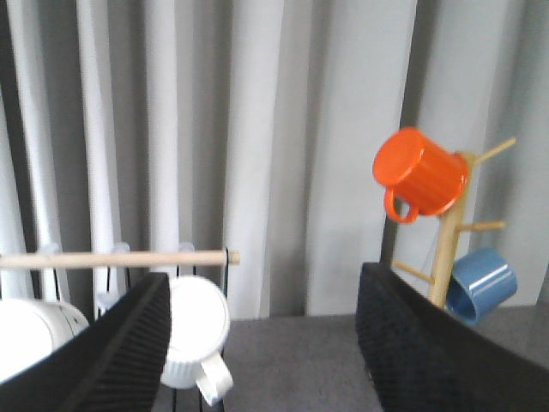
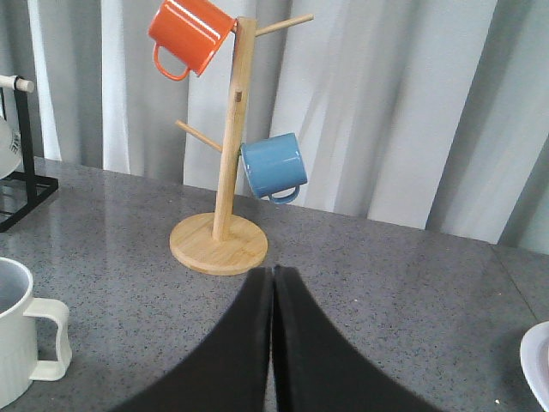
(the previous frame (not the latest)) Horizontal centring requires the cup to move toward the left.
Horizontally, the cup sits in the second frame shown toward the left.
